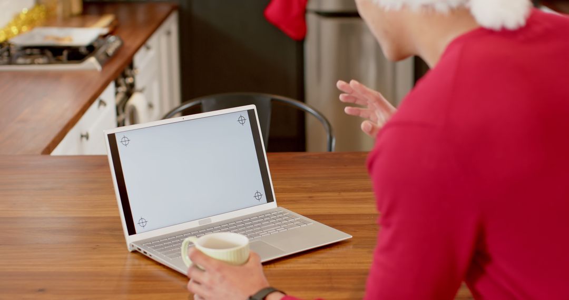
<question>How much is the distance from the chair backrest at (260, 105) to the silver laptop at (204, 187) in feet? Roughly is fine. Just the number.</question>
<answer>3</answer>
<question>need distance the chair frame at (273, 98) to the white ceramic mug at (219, 247)
[feet] Roughly is fine. Just the number.</question>
<answer>4</answer>
<question>Find the distance between the white ceramic mug and the camera. [feet] Roughly is fine. Just the number.</question>
<answer>6</answer>
<question>Is the separation between the laptop keyboard and the camera under 4 ft?</question>
<answer>nope</answer>
<question>how far between the laptop keyboard at (233, 226) and the surface at (535, 225)
[feet] Roughly is fine. Just the number.</question>
<answer>2</answer>
<question>Tell me how far into the scene the chair frame sits, measured from the camera. [feet] Roughly is fine. Just the number.</question>
<answer>10</answer>
<question>Is the silver laptop nearer the camera than the chair backrest, or is it the reverse?</question>
<answer>silver laptop</answer>
<question>How far back from the lens is the surface at (403, 141) in feet? Roughly is fine. Just the number.</question>
<answer>6</answer>
